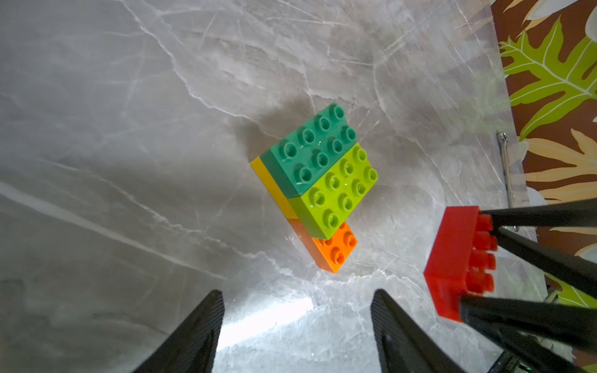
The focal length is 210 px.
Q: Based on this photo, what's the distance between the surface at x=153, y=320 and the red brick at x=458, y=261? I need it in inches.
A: 6.6 inches
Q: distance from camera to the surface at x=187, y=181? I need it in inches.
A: 5.1 inches
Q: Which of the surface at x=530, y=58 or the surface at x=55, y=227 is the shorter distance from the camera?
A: the surface at x=55, y=227
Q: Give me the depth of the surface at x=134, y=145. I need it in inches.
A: 4.7 inches
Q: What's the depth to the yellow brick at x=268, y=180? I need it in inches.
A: 5.7 inches
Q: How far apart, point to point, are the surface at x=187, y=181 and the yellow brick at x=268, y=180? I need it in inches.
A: 2.0 inches
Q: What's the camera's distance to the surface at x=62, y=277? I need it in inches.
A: 3.9 inches
